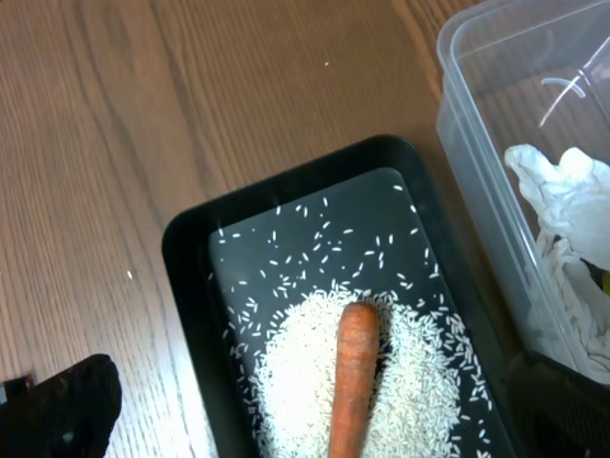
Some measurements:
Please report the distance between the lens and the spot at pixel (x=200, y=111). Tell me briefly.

0.344m or so.

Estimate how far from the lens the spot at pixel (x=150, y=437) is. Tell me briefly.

The spot at pixel (x=150, y=437) sits about 0.311m away.

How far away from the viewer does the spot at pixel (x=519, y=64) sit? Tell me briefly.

About 0.277m.

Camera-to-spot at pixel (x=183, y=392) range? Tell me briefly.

It's 0.312m away.

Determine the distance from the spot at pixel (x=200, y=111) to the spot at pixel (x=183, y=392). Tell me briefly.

0.224m or so.

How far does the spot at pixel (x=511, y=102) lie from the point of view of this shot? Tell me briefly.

About 0.300m.

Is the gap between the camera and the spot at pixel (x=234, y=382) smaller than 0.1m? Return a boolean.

False

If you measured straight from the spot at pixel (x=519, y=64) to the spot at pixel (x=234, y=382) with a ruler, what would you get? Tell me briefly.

It's about 0.300m.

